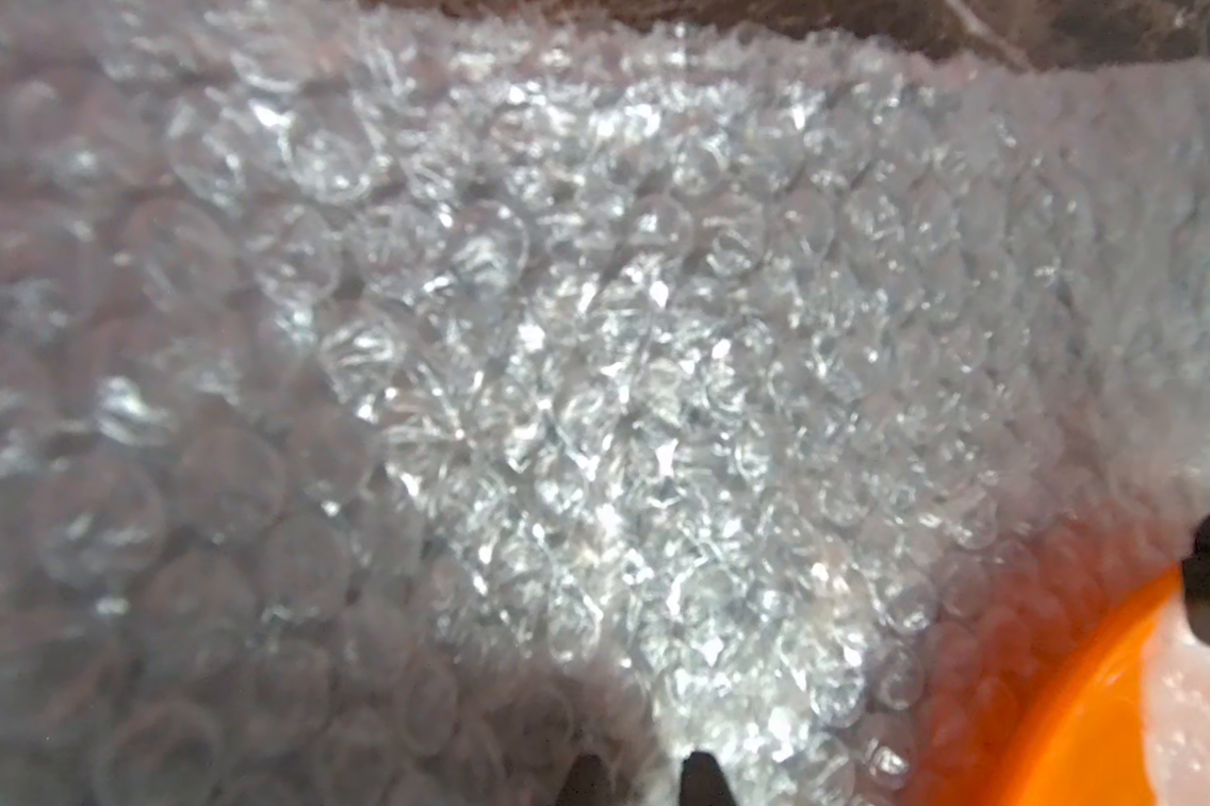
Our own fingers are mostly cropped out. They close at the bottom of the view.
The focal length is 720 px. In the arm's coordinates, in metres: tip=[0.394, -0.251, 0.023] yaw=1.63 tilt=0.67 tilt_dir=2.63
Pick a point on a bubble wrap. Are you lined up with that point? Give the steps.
Bubble wrap: pixel (305, 411)
Going straight down, the gripper lands at: (623, 772)
Offset right in the image ≈ -0.042 m
Offset up in the image ≈ 0.047 m
Image right, in the arm's axes = (cos(yaw), sin(yaw)) = (cos(1.63), sin(1.63)) = (-0.059, 0.998)
Image up, in the arm's axes = (-sin(yaw), cos(yaw)) = (-0.998, -0.059)
Move = offset right × image right + offset up × image up = -0.042 × (-0.059, 0.998) + 0.047 × (-0.998, -0.059) = (-0.044, -0.045) m
Target = tip + move = (0.394, -0.251) + (-0.044, -0.045) = (0.350, -0.296) m
Length of the move = √((-0.044)² + (-0.045)²) = 0.063 m
Lined up (within 0.02 m)? 0.063 ≥ 0.02, so no
